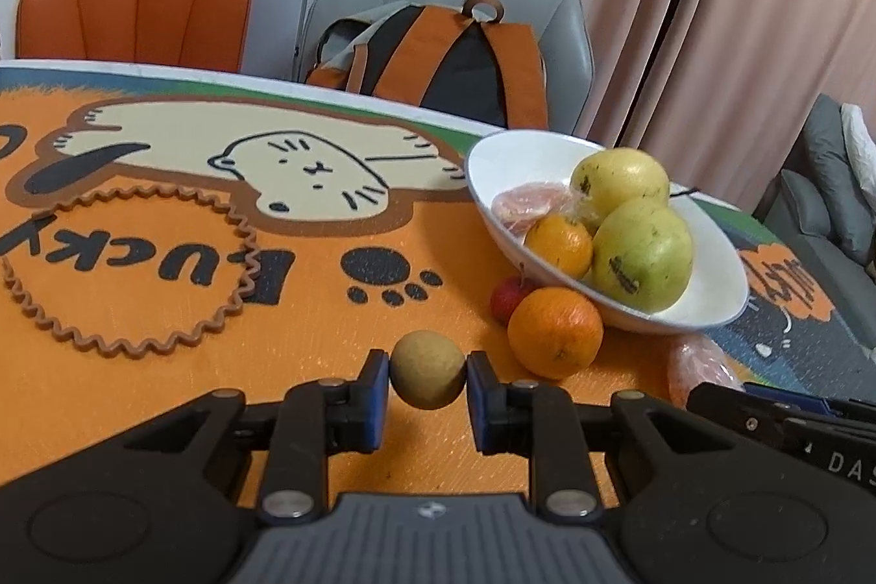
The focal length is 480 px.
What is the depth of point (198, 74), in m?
0.404
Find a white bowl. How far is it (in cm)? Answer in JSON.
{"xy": [720, 294], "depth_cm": 26.8}
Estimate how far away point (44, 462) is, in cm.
12.1
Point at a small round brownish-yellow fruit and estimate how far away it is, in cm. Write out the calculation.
Location: (427, 366)
Edges: (426, 410), (428, 330)
Size in the image = √((428 − 426)² + (410 − 330)²) = 80 px
True size ≈ 2.5 cm
Distance = focal length × true size / size in the image = 480 × 2.5 / 80 = 15.0 cm
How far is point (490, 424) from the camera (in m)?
0.102
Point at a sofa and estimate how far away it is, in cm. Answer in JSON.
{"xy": [837, 211], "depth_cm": 142.7}
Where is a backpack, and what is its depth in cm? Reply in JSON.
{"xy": [435, 61], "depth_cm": 64.4}
